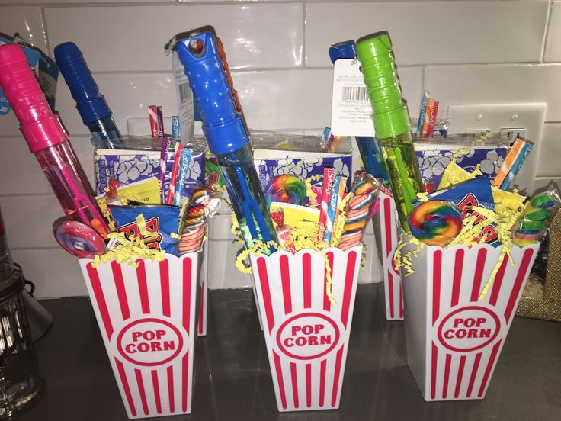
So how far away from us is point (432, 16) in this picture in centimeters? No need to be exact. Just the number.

85

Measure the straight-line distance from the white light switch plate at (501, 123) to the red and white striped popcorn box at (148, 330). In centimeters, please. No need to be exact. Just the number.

55

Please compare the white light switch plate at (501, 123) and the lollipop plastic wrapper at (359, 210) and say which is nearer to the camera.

lollipop plastic wrapper

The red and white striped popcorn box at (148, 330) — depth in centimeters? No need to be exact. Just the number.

70

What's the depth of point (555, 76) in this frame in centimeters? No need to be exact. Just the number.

89

